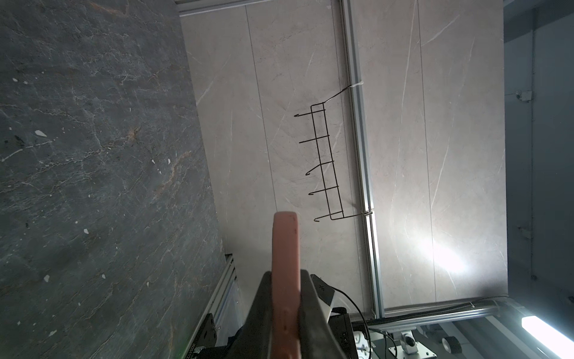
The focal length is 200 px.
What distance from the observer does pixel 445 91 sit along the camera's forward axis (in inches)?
24.47

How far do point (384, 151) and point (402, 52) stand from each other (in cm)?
28.2

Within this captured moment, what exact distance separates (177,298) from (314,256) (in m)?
0.43

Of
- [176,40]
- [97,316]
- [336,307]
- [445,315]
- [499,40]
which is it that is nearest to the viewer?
[336,307]

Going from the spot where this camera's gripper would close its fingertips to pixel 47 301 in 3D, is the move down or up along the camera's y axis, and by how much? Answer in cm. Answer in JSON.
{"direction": "down", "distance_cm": 6.4}

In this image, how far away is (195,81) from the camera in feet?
2.04

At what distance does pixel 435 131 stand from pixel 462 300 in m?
0.56

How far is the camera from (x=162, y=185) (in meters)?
0.38

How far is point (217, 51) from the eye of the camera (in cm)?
61.2

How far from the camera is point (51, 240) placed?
19.7cm

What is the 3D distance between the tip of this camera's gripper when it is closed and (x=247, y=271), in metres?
0.68

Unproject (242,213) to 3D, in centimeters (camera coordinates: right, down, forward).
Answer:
(-14.7, 13.5, 67.4)

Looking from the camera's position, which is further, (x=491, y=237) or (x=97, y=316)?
(x=491, y=237)

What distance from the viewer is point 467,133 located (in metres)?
0.64

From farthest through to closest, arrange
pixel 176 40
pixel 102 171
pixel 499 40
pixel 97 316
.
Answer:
pixel 499 40
pixel 176 40
pixel 102 171
pixel 97 316

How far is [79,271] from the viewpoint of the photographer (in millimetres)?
218

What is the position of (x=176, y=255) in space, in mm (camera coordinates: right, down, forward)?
(-214, 154, 389)

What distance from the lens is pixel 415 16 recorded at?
1.957ft

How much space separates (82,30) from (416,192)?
83.0cm

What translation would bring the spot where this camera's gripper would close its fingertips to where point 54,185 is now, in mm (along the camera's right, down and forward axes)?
(-238, -36, 112)

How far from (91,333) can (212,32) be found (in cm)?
67.5

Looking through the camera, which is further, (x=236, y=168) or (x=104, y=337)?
(x=236, y=168)

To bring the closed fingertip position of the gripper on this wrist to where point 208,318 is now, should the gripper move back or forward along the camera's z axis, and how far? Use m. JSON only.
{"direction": "back", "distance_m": 0.026}

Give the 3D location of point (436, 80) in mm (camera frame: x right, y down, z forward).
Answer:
(463, -259, 618)

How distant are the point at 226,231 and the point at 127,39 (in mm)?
531

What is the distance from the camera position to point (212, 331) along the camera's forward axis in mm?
69
